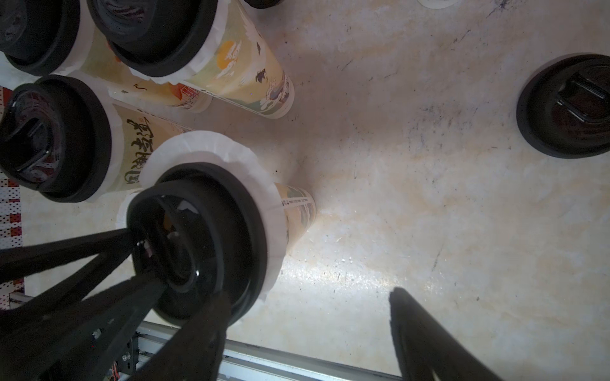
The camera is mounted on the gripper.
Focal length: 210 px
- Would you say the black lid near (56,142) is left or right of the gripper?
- Left
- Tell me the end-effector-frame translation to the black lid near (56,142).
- 179 mm left / 47 mm up / 84 mm forward
